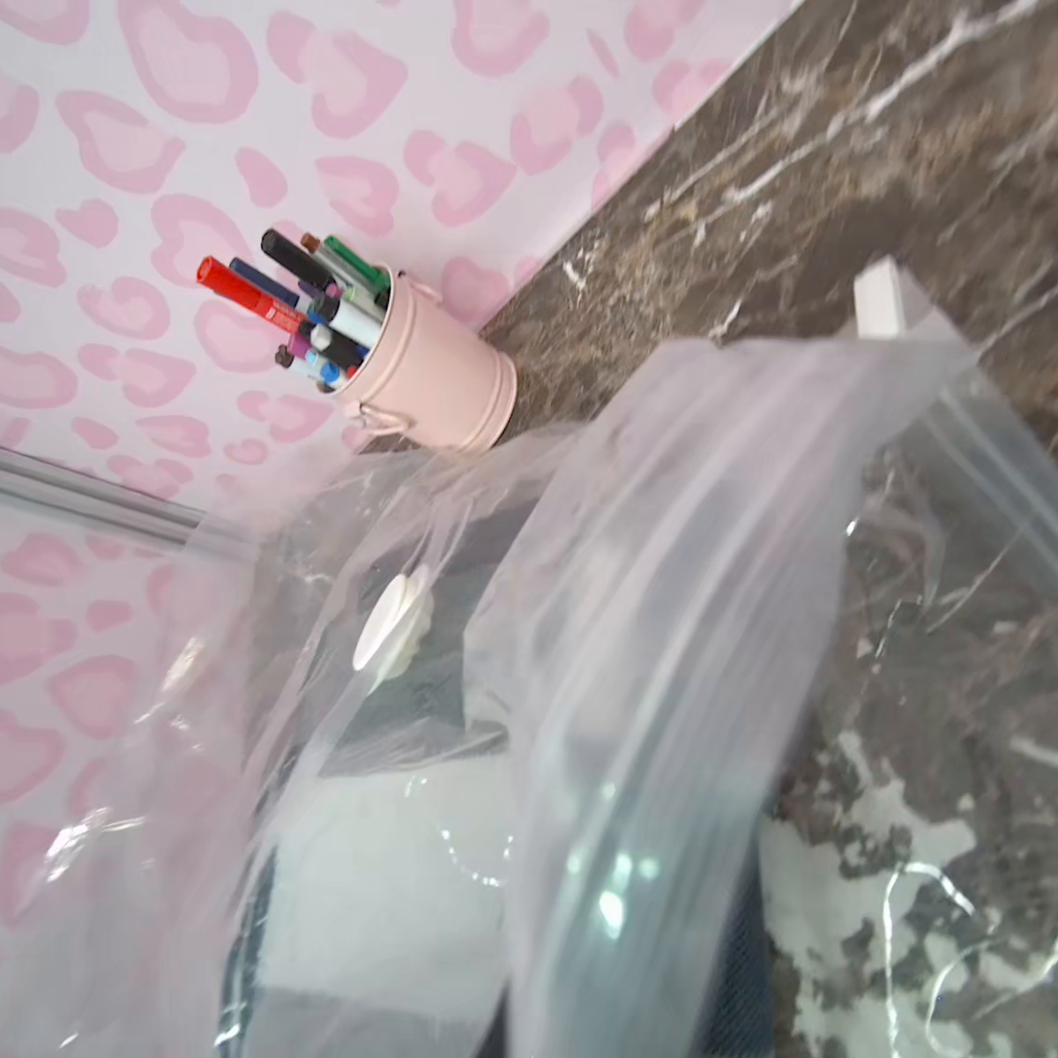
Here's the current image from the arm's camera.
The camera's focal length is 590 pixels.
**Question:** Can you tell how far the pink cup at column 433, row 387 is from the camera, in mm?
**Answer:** 402 mm, roughly.

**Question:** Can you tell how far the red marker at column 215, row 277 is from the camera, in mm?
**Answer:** 335 mm, roughly.

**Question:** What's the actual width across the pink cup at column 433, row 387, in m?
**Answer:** That'd be about 0.107 m.

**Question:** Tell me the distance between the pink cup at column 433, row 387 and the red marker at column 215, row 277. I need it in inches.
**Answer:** 5.2 in or so.

